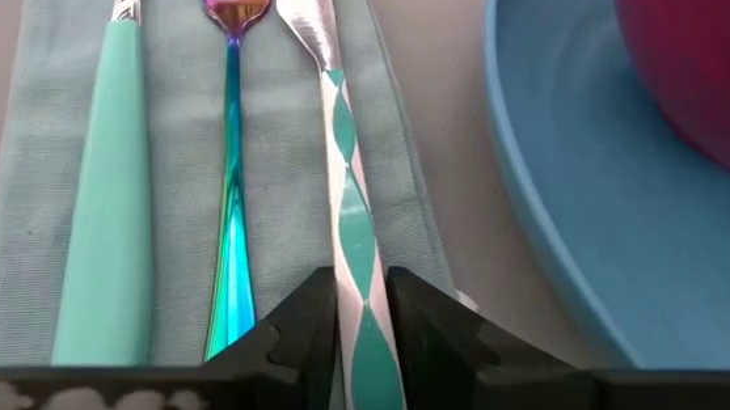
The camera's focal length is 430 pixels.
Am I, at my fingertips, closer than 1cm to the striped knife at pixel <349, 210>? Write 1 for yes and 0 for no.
0
